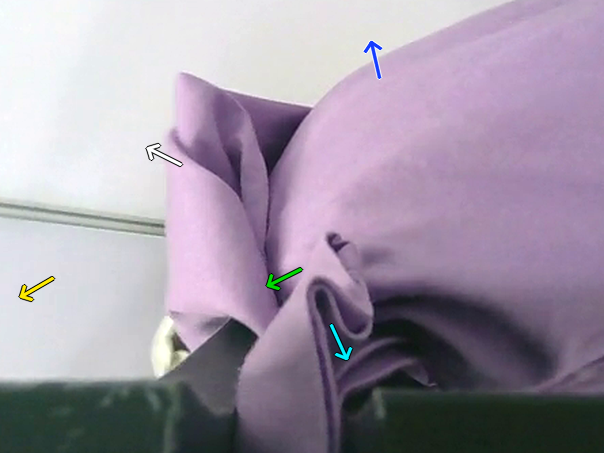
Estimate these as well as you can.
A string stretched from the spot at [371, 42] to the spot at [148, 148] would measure 0.373 metres.
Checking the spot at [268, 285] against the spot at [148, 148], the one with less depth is the spot at [268, 285].
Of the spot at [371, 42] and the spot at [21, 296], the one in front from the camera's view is the spot at [371, 42].
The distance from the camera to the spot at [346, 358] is 0.089 metres.
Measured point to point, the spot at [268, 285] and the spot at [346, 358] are 0.035 metres apart.
